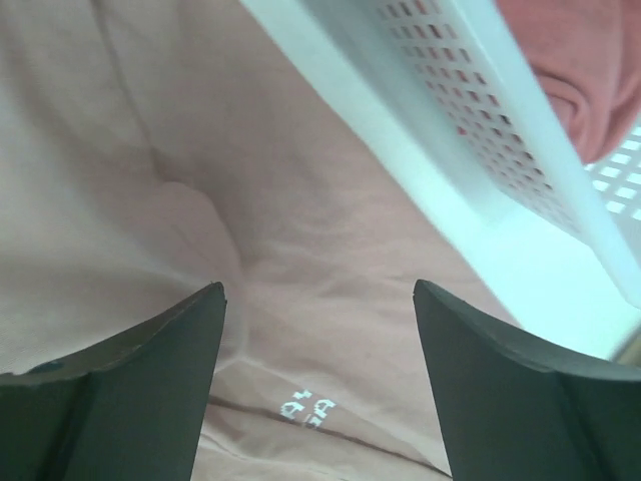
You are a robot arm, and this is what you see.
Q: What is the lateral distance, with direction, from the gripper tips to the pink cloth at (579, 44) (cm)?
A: right by 12 centimeters
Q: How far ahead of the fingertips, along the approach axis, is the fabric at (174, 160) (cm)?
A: around 6 centimeters
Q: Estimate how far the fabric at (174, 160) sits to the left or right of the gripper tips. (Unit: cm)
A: left by 7 centimeters
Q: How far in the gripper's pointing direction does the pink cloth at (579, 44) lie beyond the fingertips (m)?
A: around 0.10 meters
